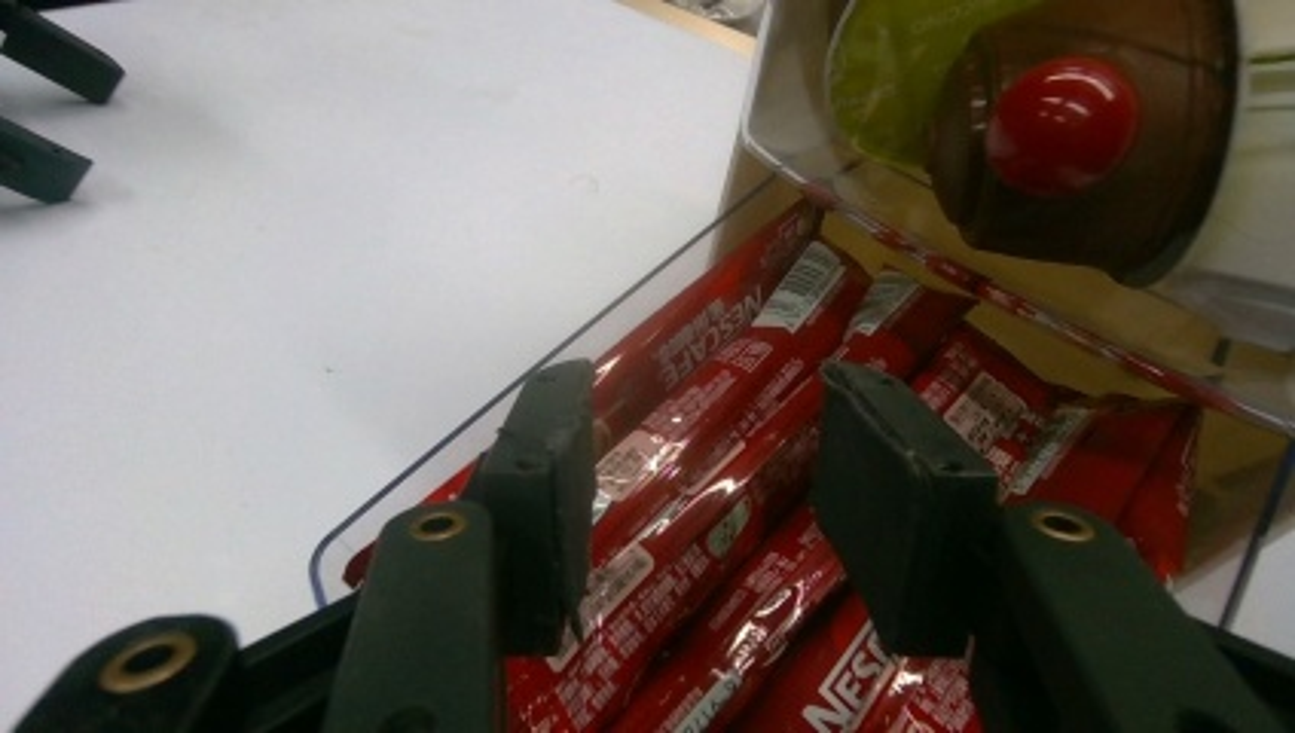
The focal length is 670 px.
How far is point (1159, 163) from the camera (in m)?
0.091
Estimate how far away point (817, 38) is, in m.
0.128
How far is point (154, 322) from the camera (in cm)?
22.4
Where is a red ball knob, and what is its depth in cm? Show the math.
Pixel: (1064, 123)
Endpoints: (1062, 59), (1062, 193)
Apparent size = 193 - 59 = 134 px
Real size: about 1.7 cm
Depth = focal length * real size / apparent size = 670 * 1.7 / 134 = 8.5 cm
